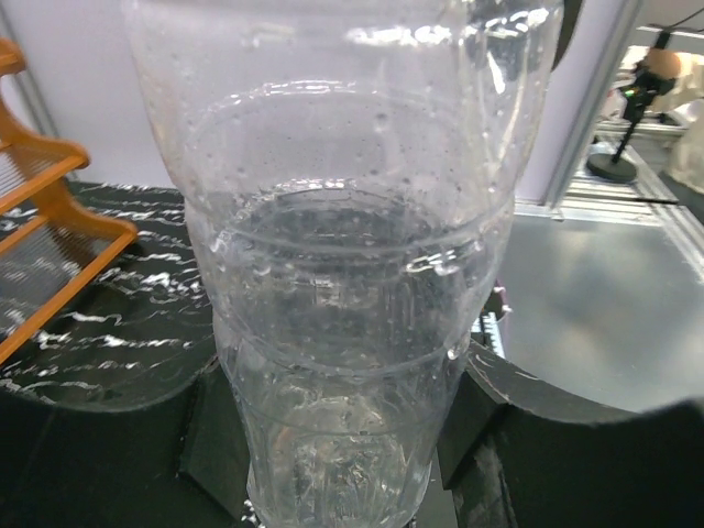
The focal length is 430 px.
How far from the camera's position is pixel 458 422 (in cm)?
9.9

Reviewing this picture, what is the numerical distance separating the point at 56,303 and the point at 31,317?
0.114ft

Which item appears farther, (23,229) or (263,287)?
(23,229)

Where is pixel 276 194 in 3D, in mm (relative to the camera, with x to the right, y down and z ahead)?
(-14, -14, 80)

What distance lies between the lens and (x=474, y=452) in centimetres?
8.8

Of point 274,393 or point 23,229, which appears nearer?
point 274,393

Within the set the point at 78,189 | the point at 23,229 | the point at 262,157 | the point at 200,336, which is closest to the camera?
the point at 262,157

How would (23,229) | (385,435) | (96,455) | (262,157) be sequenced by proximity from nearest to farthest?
(96,455) < (262,157) < (385,435) < (23,229)

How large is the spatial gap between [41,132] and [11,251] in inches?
11.35

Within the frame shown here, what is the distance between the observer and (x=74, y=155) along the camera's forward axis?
2.051 ft

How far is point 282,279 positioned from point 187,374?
1.09 inches

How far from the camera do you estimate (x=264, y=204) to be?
0.081 metres

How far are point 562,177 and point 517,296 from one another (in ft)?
1.011

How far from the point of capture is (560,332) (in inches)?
24.48

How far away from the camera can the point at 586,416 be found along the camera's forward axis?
65 millimetres

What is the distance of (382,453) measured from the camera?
4.11 inches

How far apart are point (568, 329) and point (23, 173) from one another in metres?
0.834

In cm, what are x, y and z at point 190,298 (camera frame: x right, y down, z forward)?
(-24.4, 4.6, 64.1)

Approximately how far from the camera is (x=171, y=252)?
0.720m

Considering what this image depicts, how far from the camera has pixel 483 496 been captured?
83 millimetres

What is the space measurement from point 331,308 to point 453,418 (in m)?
0.044

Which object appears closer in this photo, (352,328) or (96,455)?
(96,455)

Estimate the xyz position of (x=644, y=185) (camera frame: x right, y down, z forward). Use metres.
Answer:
(0.659, -0.188, 0.963)
